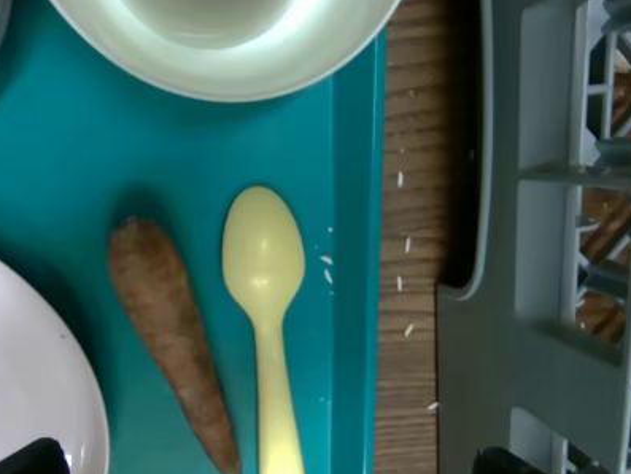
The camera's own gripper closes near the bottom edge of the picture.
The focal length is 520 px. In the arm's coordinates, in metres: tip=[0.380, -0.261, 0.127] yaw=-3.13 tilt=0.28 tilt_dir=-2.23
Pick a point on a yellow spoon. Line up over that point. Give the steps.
Yellow spoon: pixel (264, 256)
Spot straight below the gripper: (215, 295)
Error right in the image ≈ 0.019 m
Error up in the image ≈ 0.017 m
Image right, in the arm's axes = (cos(yaw), sin(yaw)) = (cos(-3.13), sin(-3.13)) = (-1.000, -0.012)
Image up, in the arm's axes = (-sin(yaw), cos(yaw)) = (0.012, -1.000)
Move = error right * image right + error up * image up = 0.019 * (-1.000, -0.012) + 0.017 * (0.012, -1.000) = (-0.019, -0.017) m
Target = tip + move = (0.380, -0.261) + (-0.019, -0.017) = (0.361, -0.278) m
Distance to move = sqrt((-0.019)^2 + (-0.017)^2) = 0.025 m
Lined up before moving (within 0.02 m)? 0.025 >= 0.02, so no
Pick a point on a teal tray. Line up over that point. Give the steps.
Teal tray: pixel (64, 148)
Spot straight below the gripper: (215, 295)
Error right in the image ≈ -0.055 m
Error up in the image ≈ 0.059 m
Image right, in the arm's axes = (cos(yaw), sin(yaw)) = (cos(-3.13), sin(-3.13)) = (-1.000, -0.012)
Image up, in the arm's axes = (-sin(yaw), cos(yaw)) = (0.012, -1.000)
Move = error right * image right + error up * image up = -0.055 * (-1.000, -0.012) + 0.059 * (0.012, -1.000) = (0.056, -0.058) m
Target = tip + move = (0.380, -0.261) + (0.056, -0.058) = (0.436, -0.319) m
Distance to move = sqrt(0.056^2 + (-0.058)^2) = 0.081 m
Lined up before moving (within 0.02 m)? 0.081 >= 0.02, so no
